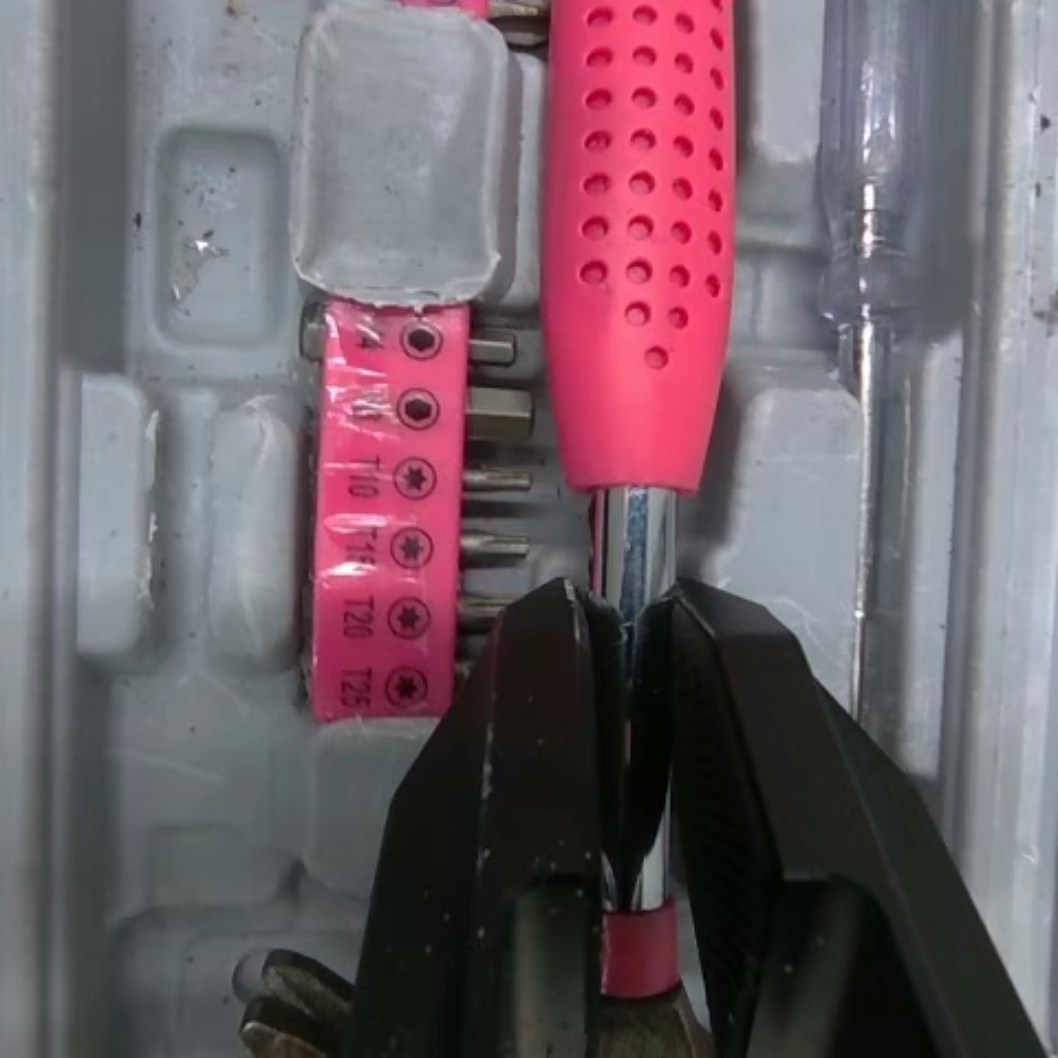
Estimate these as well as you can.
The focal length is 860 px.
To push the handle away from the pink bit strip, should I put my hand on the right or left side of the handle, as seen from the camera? left
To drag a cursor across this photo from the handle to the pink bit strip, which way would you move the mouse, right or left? left
